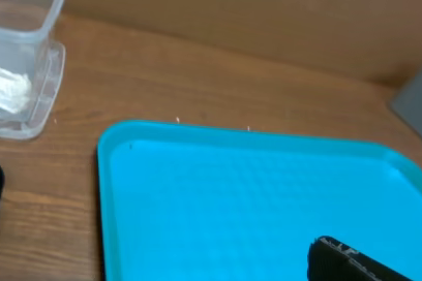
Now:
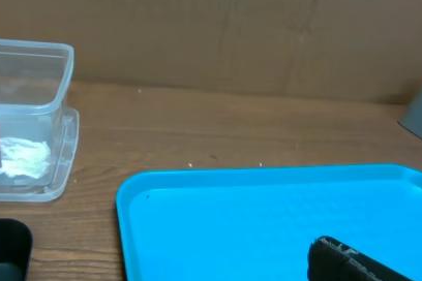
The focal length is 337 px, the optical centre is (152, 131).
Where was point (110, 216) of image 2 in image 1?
[89, 162]
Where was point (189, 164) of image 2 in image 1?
[177, 119]
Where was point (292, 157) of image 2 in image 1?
[280, 125]
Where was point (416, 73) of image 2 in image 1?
[414, 57]
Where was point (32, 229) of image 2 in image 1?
[5, 168]
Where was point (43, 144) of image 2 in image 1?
[24, 77]
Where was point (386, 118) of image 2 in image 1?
[376, 98]
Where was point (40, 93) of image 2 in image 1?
[26, 19]
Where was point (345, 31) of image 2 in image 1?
[357, 1]
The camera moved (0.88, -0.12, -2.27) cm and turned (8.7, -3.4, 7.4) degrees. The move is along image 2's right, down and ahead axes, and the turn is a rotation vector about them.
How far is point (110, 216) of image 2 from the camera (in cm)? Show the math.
Same point in image 1: (89, 162)
Lens distortion: small
Corrected for the turn = (89, 162) rotated by (-8.7, 3.4, -7.4) degrees = (116, 221)
Parallax in x = 116 - 110 = 6 px, too small to triangulate
Depth ≈ 33.3 cm
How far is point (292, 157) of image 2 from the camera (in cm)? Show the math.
Same point in image 1: (280, 125)
Lens distortion: small
Corrected for the turn = (280, 125) rotated by (-8.7, 3.4, -7.4) degrees = (306, 158)
Parallax in x = 306 - 292 = 14 px
Pixels from centre = 306 - 152 = 154 px
Depth = (focal length × move right - pixels from centre × move ahead) / parallax = (337 × 0.88 - 154 × (-2.27)) / 14 = (296.56 - (-349.58)) / 14 = 646.14 / 14 = 46.2 cm
